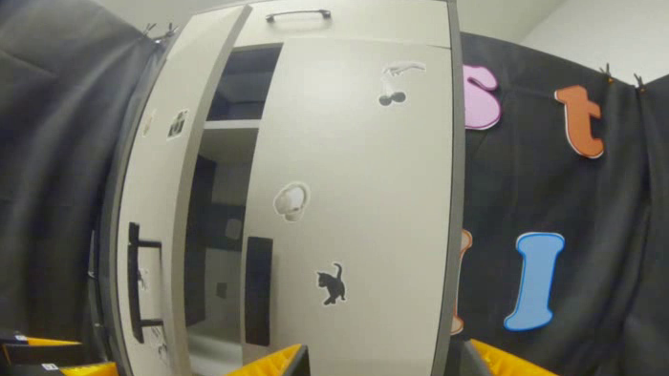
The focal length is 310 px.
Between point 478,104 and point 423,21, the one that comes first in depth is point 423,21.
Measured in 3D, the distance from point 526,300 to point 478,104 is 64 cm.
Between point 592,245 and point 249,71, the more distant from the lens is point 592,245.
